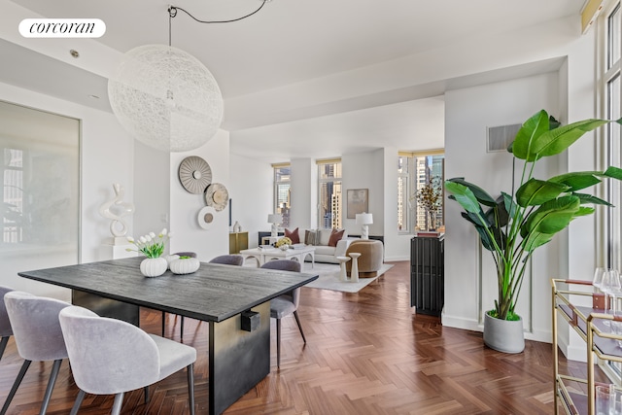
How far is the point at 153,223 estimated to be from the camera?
4.52 m

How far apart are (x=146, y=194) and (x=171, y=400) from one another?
11.2 ft

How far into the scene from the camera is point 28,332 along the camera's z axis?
5.34 feet

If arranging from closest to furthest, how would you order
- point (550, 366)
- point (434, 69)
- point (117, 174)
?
point (550, 366)
point (434, 69)
point (117, 174)

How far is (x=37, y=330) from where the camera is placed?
5.35 ft

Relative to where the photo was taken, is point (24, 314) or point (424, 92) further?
point (424, 92)

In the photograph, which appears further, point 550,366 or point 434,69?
point 434,69

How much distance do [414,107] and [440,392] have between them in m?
4.04

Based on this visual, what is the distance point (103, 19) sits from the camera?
265cm

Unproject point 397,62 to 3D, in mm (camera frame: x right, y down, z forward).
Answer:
(973, -1638, 3346)

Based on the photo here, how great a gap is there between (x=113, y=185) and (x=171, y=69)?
2829 mm

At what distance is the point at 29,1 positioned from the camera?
240 cm

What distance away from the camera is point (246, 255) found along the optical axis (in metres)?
5.79

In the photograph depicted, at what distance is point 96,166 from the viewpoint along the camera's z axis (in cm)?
422

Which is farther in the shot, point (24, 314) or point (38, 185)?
point (38, 185)

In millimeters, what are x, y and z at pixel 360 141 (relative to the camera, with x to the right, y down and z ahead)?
(1184, -1594, 7137)

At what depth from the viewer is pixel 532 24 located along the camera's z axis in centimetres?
272

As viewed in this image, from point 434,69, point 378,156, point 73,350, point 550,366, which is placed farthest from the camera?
point 378,156

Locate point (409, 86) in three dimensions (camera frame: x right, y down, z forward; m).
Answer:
(1.09, -1.35, 3.28)

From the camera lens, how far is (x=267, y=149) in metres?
8.08

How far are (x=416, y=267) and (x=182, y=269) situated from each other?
2838mm

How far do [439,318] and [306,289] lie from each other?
216cm

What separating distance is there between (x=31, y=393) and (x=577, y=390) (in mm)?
3917
